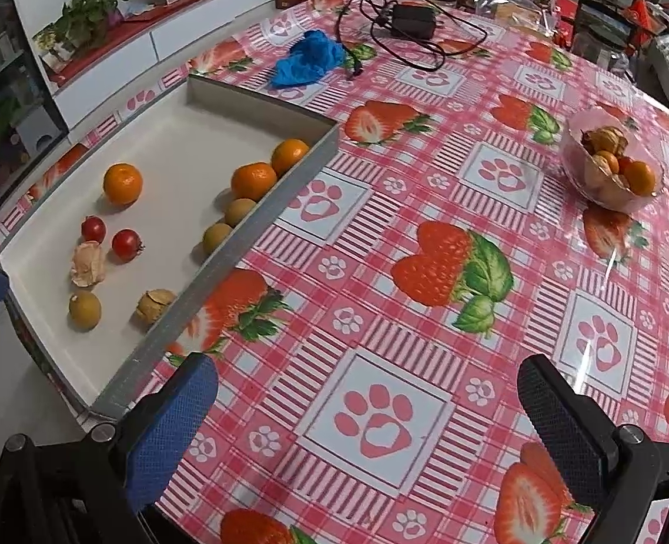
distant one of the spot at column 436, row 57, the spot at column 392, row 408: the spot at column 436, row 57
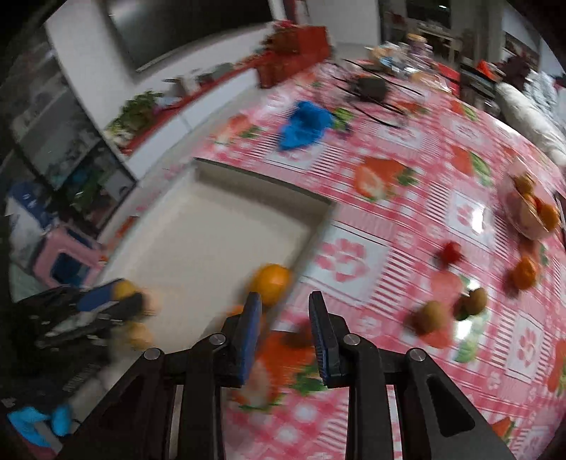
distant one of the spot at column 276, row 297, the spot at column 330, row 163: the spot at column 330, row 163
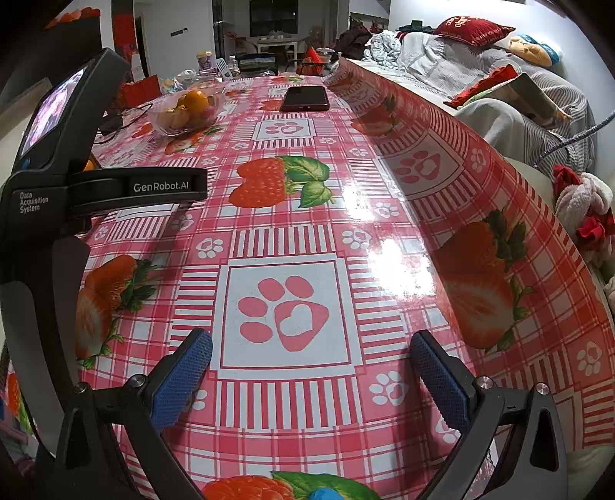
distant one of the spot at column 158, row 372, the spot at column 291, row 122: the spot at column 291, row 122
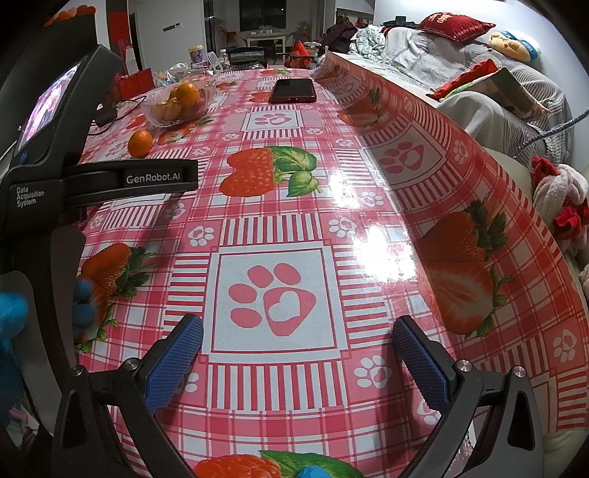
distant one of the spot at column 110, row 270, the spot at column 119, row 363: the spot at column 110, row 270
